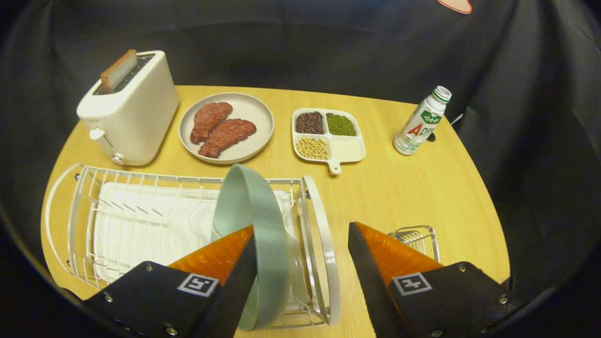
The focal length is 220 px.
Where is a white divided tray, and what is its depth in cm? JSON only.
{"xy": [348, 149], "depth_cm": 44.9}
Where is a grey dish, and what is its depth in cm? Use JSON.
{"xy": [260, 122], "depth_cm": 46.4}
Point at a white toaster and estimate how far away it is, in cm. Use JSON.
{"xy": [132, 108], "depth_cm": 27.4}
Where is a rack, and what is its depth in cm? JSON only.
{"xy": [142, 226], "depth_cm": 26.3}
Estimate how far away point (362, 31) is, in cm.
53.3
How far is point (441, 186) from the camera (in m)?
0.432
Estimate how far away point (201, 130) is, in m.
0.413
